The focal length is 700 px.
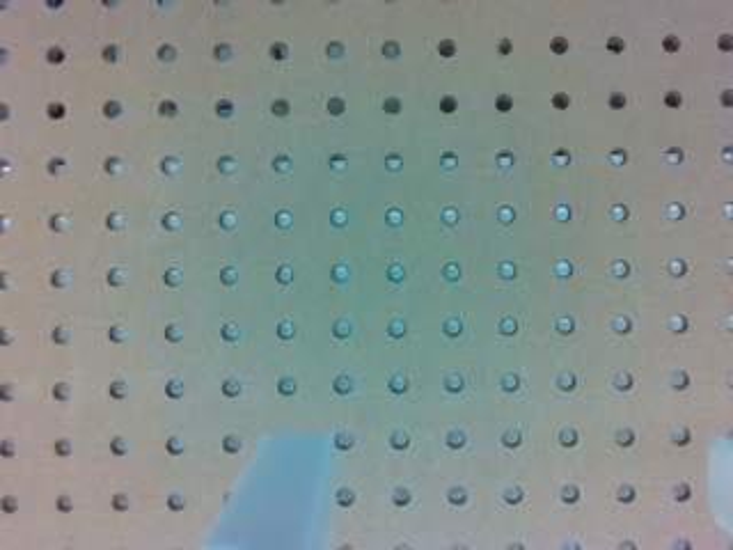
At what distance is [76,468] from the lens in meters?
0.315

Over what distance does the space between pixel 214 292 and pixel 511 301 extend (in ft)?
0.437

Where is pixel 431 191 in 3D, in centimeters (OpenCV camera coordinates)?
(2.8, -3.7, 31.5)

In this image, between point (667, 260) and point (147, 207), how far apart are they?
23.2 centimetres

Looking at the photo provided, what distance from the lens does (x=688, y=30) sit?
31.4 centimetres

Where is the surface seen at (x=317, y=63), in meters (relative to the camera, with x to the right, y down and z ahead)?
(-0.023, -0.094, 0.315)

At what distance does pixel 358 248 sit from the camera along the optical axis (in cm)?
31.5

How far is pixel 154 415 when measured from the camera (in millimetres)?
315

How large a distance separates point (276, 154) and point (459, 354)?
12.1cm

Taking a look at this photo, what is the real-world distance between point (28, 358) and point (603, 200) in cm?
26.5

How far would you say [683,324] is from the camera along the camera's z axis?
1.035ft

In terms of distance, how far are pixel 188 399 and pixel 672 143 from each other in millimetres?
243

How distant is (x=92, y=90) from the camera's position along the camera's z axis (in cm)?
31.5

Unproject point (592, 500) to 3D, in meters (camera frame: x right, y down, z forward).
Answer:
(0.099, 0.100, 0.313)

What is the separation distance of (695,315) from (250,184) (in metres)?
0.206

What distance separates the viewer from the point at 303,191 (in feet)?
1.033

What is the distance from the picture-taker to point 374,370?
12.38 inches

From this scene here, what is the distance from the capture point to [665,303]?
314 mm
